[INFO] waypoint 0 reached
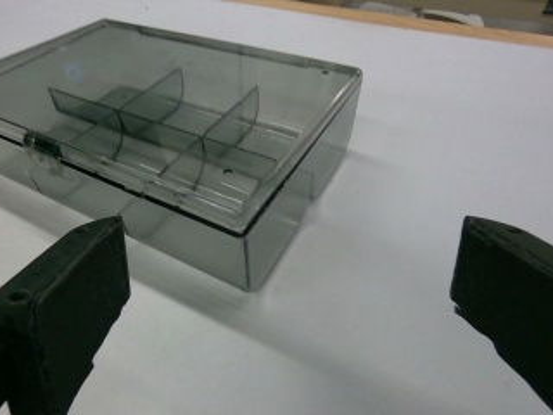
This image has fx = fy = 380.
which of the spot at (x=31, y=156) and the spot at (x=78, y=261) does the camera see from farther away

The spot at (x=31, y=156)

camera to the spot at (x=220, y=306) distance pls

Around 0.15 m

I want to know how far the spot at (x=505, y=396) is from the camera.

Around 0.13 m

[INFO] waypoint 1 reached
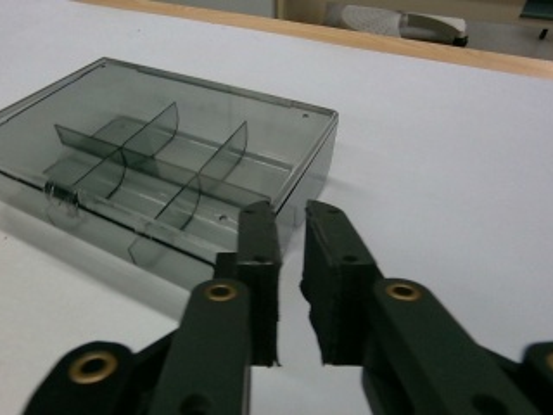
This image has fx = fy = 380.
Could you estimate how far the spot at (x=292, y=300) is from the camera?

Around 0.19 m

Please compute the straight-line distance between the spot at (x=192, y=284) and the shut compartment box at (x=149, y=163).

Around 0.10 m

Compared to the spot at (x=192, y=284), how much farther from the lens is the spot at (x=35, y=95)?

Around 0.04 m

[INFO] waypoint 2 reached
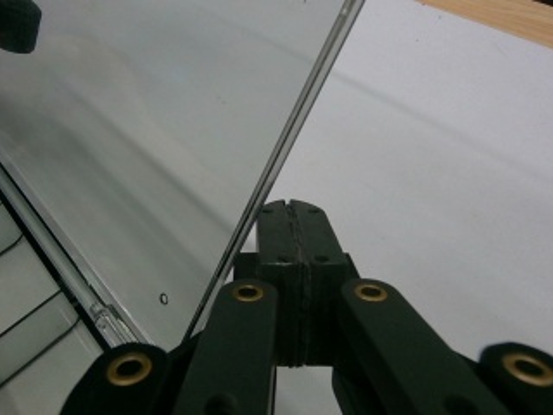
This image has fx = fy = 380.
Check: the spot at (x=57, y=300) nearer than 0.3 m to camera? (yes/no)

Yes

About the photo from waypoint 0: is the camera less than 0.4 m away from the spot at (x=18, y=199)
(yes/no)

Yes

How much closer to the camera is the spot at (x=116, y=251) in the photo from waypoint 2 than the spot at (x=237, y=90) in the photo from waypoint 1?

0.07 m

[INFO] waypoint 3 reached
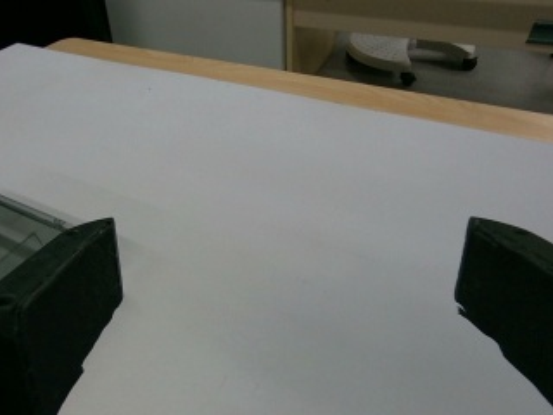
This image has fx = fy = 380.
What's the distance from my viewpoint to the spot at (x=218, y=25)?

Around 1.51 m

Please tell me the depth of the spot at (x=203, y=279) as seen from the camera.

Around 0.26 m

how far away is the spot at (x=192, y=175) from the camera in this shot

Around 0.34 m

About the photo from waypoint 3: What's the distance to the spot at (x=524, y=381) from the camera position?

Around 0.20 m

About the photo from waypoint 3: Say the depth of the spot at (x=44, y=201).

Around 0.32 m

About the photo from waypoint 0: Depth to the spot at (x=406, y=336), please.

Around 0.14 m

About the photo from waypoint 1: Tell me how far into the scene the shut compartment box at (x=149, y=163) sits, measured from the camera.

Around 0.25 m

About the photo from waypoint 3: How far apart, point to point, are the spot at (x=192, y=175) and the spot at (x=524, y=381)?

Around 0.27 m

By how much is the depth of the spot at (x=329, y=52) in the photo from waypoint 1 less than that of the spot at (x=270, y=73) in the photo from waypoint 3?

0.15 m

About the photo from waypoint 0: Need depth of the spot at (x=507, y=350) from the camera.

Around 0.08 m

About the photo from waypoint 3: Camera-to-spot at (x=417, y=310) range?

Around 0.24 m

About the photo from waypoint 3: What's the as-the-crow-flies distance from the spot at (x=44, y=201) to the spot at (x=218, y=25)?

Around 1.40 m

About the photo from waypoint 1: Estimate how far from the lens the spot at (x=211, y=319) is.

Around 0.06 m

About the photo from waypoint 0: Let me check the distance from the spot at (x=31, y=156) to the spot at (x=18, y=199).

Around 0.04 m

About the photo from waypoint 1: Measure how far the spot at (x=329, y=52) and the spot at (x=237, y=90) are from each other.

Around 0.18 m

